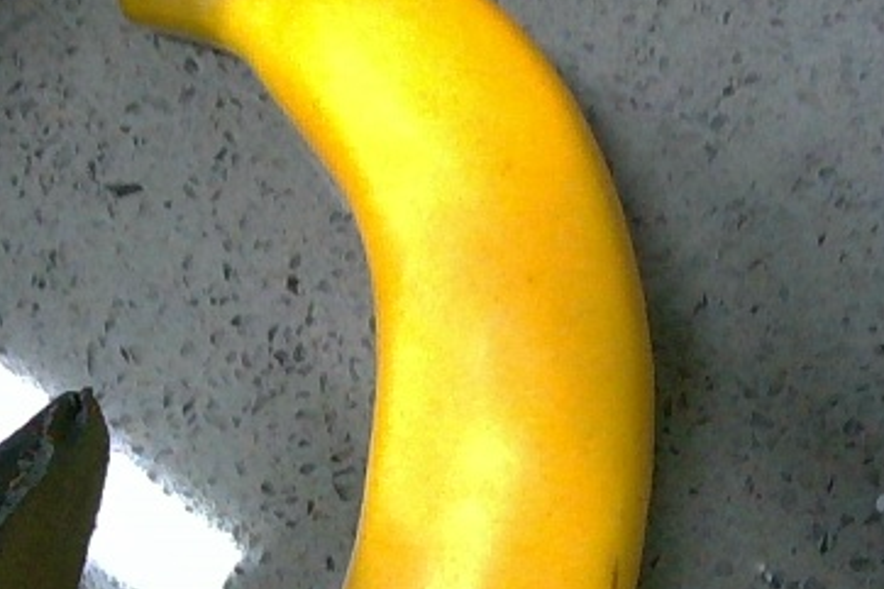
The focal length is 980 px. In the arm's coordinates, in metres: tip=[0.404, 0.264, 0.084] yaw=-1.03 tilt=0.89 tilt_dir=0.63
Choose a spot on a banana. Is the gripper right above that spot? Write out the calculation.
Banana: pixel (487, 404)
Going straight down, the gripper lands at: (468, 429)
Gap right in the picture ≈ 0.003 m
Gap up in the picture ≈ 0.003 m
Picture right, in the arm's axes = (cos(yaw), sin(yaw)) = (cos(-1.03), sin(-1.03)) = (0.515, -0.857)
Picture up, in the arm's axes = (-sin(yaw), cos(yaw)) = (0.857, 0.515)
Move = gap right · picture right + gap up · picture up = 0.003 · (0.515, -0.857) + 0.003 · (0.857, 0.515) = (0.004, -0.001) m
New position = tip + move = (0.404, 0.264) + (0.004, -0.001) = (0.408, 0.263) m
Length of the move = √(0.004² + (-0.001)²) = 0.004 m
Lined up (within 0.02 m)? 0.004 < 0.02, so yes
